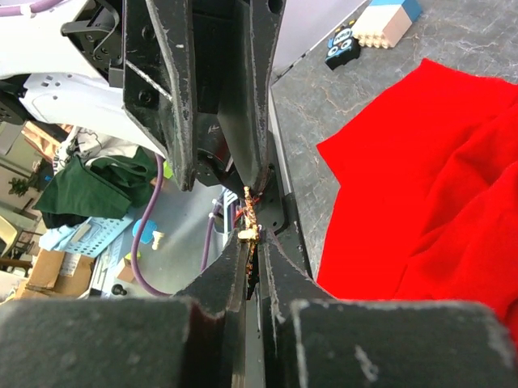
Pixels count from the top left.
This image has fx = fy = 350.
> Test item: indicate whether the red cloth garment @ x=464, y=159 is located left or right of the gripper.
right
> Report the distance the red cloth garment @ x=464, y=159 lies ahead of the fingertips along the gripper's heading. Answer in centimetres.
11.2 cm
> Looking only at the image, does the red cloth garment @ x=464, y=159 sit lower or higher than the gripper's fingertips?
higher
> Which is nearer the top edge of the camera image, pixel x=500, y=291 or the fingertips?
the fingertips
